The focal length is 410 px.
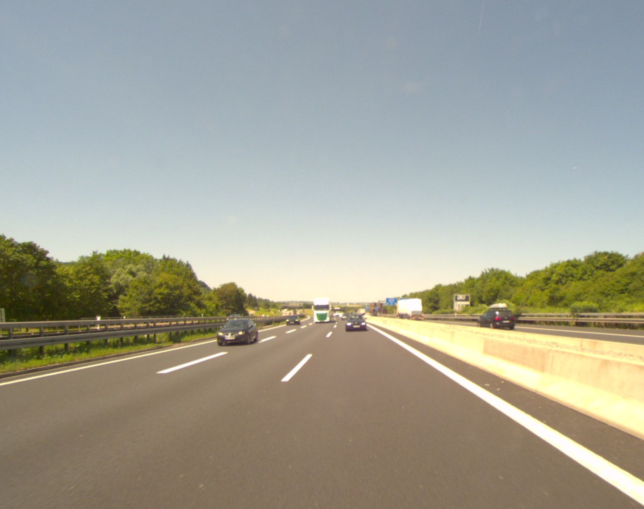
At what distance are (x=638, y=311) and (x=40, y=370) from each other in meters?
32.6

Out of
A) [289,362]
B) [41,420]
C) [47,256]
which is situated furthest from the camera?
[47,256]

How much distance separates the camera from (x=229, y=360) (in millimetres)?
15086

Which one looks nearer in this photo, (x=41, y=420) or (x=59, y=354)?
(x=41, y=420)

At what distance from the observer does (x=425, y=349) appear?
1608cm

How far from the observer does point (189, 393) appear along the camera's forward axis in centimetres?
892

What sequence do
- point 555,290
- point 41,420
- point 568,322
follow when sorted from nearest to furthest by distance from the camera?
point 41,420, point 568,322, point 555,290

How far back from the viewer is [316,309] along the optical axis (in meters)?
64.7

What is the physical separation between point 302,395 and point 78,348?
13.9m

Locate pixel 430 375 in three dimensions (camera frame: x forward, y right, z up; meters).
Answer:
(9.86, 2.80, -3.08)

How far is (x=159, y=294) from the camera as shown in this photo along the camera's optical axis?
71.6 metres

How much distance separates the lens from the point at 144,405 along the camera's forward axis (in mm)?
7820

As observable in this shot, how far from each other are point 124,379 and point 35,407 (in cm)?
345

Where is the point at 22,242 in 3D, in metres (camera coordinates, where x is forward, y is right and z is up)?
(44.71, -30.14, 0.78)

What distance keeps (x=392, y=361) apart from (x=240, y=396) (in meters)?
6.04

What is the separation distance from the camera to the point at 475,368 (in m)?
10.1

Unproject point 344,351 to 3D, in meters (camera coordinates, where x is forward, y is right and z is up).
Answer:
(16.65, 0.98, -4.11)

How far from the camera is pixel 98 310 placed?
5285cm

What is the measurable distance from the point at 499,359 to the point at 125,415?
7744 mm

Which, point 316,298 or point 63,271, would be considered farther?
point 316,298

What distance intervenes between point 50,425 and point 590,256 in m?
89.2

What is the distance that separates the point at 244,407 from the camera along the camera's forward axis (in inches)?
283

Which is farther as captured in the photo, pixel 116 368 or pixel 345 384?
pixel 116 368
